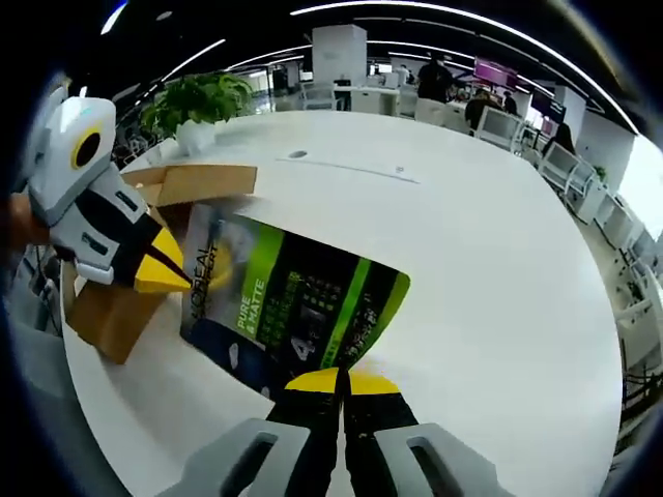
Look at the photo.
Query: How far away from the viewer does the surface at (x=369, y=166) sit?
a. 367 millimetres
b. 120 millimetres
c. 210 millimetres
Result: a. 367 millimetres
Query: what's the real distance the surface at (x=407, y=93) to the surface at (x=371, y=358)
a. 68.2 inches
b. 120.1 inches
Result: b. 120.1 inches
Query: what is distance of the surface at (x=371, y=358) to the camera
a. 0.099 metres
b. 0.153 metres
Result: b. 0.153 metres
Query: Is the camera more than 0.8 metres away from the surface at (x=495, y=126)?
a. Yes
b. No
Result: a. Yes
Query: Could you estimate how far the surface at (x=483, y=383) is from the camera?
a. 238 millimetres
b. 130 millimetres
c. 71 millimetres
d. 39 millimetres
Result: b. 130 millimetres
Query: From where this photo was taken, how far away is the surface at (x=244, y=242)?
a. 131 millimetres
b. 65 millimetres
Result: a. 131 millimetres
